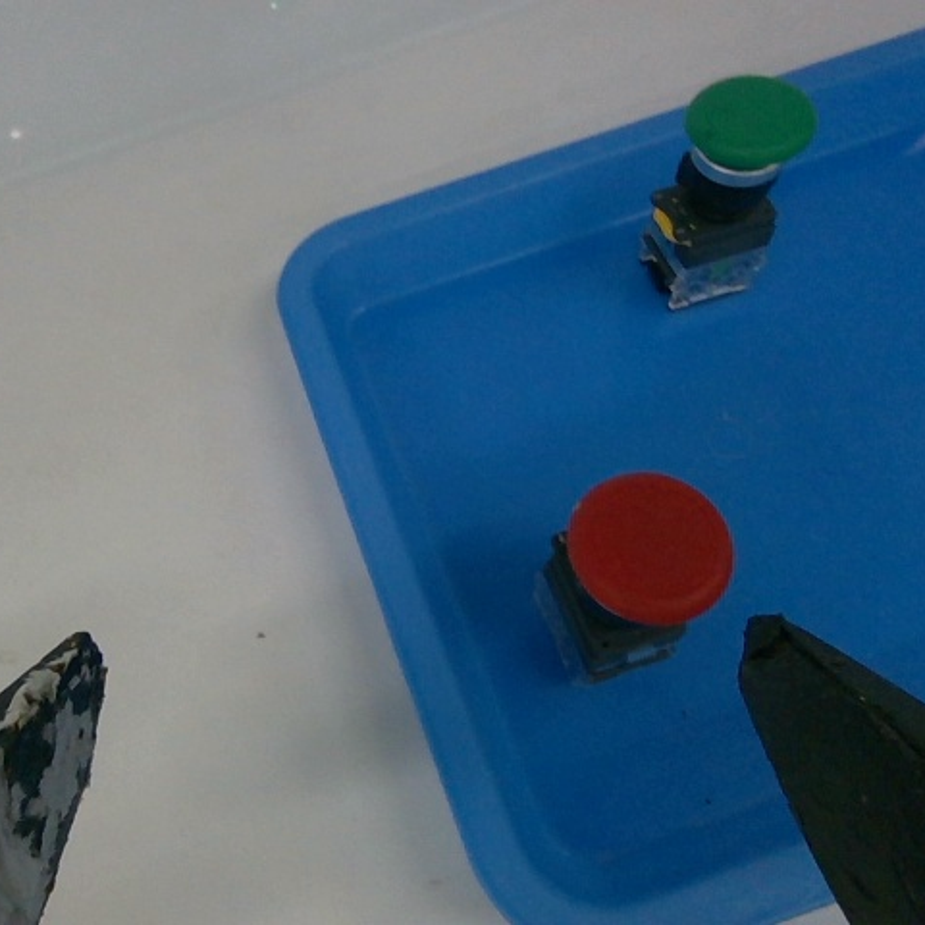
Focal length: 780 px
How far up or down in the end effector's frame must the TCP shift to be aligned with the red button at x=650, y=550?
The gripper should go 3.7 cm down.
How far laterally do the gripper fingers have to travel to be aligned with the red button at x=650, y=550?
Estimate: 6.1 cm to the right.
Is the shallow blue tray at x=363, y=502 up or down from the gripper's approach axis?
You'd move down.
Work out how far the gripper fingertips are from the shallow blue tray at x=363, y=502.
It's 15.2 cm.
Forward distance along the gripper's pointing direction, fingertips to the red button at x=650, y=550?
About 7.6 cm along the axis.
